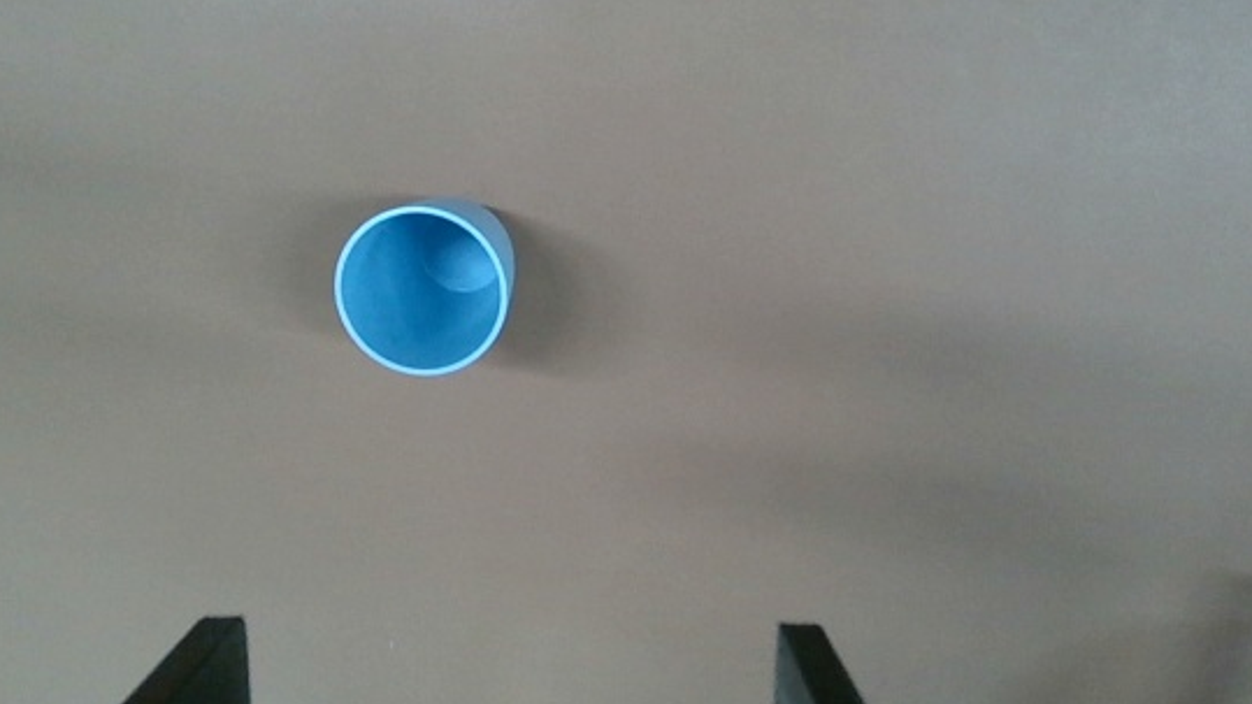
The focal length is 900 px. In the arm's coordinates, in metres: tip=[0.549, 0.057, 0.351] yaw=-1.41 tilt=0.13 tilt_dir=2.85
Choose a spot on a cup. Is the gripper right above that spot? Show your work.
Cup: at (426, 273)
Going straight down, the gripper lands at: (589, 277)
Gap right in the picture: about -0.092 m
Gap up in the picture: about 0.003 m
Picture right, in the arm's axes = (cos(yaw), sin(yaw)) = (cos(-1.41), sin(-1.41)) = (0.160, -0.987)
Picture up, in the arm's axes = (-sin(yaw), cos(yaw)) = (0.987, 0.160)
Move = gap right * picture right + gap up * picture up = -0.092 * (0.160, -0.987) + 0.003 * (0.987, 0.160) = (-0.012, 0.091) m
Goal = tip + move = (0.549, 0.057) + (-0.012, 0.091) = (0.537, 0.148) m
Distance to move = sqrt((-0.012)^2 + 0.091^2) = 0.092 m
Lined up (within 0.02 m)? 0.092 >= 0.02, so no
